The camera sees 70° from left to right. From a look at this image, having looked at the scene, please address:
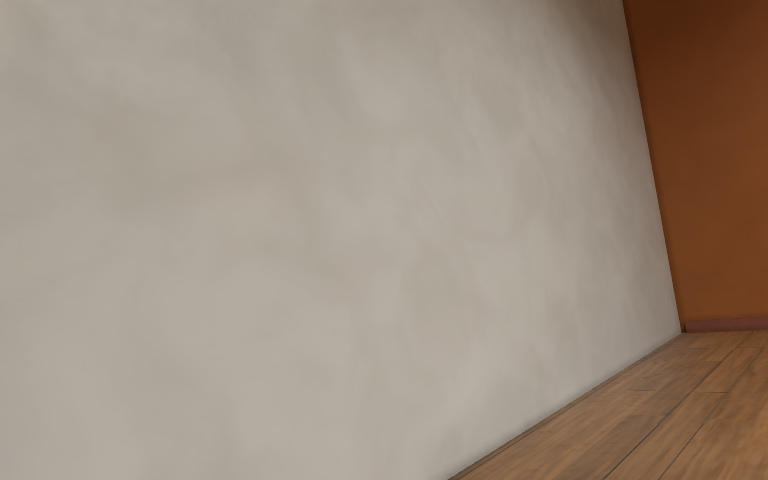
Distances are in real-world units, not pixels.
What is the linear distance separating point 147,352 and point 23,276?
25.7 cm

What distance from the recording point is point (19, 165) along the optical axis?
96.1 centimetres

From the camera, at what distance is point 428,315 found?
1743 mm

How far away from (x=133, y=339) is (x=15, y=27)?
1.975 feet

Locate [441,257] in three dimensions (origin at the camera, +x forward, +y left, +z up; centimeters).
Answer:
(184.3, -19.1, -5.8)

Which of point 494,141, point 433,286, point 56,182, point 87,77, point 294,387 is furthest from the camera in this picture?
point 494,141

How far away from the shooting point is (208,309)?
3.887 feet

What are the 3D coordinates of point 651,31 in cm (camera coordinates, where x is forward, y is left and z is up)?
(382.5, -184.9, 144.1)

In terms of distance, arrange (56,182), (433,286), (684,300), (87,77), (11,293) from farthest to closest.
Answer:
(684,300)
(433,286)
(87,77)
(56,182)
(11,293)

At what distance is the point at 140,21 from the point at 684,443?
6.207ft

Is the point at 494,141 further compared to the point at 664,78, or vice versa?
the point at 664,78

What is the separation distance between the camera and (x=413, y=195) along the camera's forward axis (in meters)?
1.78

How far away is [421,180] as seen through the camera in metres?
1.83

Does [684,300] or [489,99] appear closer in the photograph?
[489,99]

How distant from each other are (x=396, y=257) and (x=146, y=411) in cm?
83.4

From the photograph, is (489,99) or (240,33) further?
(489,99)

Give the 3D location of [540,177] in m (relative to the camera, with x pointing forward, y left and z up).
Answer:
(2.501, -0.707, 0.283)

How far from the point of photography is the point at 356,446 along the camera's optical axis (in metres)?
1.44

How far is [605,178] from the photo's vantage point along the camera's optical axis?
10.263 feet

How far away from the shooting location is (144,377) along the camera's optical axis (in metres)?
1.06

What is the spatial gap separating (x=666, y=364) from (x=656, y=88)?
78.20 inches

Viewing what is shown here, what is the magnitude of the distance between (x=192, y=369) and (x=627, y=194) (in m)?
2.97

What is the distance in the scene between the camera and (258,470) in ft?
3.98
